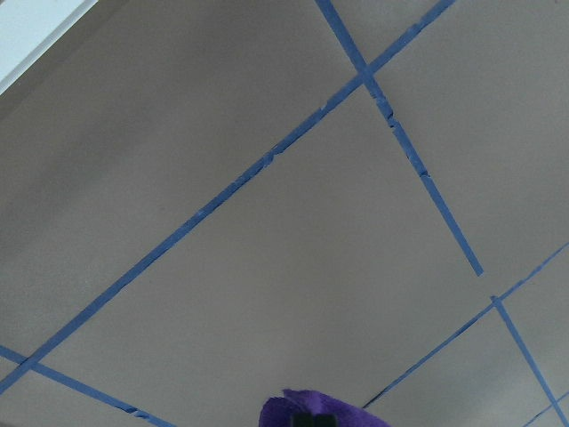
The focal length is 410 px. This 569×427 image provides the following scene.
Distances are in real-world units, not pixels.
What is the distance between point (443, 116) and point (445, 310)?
0.888 feet

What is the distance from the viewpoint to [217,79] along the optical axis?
315 mm

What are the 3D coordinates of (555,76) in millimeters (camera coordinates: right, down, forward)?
(276, -143, 420)

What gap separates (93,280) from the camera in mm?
359

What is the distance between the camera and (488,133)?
427mm

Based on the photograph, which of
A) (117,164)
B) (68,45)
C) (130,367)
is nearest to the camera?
(68,45)

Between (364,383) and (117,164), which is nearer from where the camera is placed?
(117,164)

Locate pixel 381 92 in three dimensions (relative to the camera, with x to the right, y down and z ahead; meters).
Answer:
(0.085, -0.109, 0.365)

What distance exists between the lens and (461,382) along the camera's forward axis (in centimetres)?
63.9

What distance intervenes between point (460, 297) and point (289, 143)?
13.21 inches

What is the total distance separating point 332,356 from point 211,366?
0.153m

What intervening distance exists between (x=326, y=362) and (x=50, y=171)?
0.374m

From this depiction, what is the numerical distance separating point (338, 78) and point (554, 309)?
527 mm

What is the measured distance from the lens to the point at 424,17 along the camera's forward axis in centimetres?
34.5

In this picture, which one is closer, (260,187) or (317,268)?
(260,187)

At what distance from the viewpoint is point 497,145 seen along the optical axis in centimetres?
43.8

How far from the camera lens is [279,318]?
0.453 metres

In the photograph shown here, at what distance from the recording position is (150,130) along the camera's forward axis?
0.317 m

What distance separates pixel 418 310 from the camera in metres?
0.524

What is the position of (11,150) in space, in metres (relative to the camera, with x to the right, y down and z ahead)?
(-0.194, -0.046, 0.292)

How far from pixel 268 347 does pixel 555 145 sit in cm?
39.6

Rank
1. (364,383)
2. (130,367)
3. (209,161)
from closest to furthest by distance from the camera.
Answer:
(209,161) < (130,367) < (364,383)
